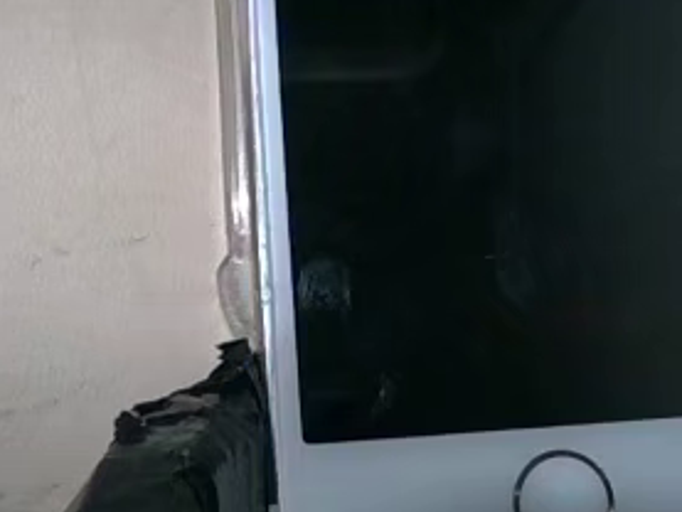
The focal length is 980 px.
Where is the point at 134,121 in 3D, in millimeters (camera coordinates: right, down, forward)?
(-22, -14, 109)

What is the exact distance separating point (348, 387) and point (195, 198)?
0.093 ft

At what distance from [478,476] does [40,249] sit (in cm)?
5.1

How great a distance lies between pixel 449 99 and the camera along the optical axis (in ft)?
0.341

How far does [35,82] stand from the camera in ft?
0.358

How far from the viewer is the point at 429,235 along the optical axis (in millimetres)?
99

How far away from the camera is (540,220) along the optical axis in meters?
0.101

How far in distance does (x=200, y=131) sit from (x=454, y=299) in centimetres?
3.4

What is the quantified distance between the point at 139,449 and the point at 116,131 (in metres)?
0.041

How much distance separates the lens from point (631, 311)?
3.90 inches

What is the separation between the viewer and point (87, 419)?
102 millimetres

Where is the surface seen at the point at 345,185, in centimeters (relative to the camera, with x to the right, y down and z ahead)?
(0.1, -0.7, 10.0)

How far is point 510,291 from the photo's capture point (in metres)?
0.098

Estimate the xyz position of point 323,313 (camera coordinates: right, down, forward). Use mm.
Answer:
(-1, 6, 96)

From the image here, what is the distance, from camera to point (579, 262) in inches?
3.95

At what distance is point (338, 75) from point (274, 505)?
0.045 metres

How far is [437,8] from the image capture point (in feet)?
0.352
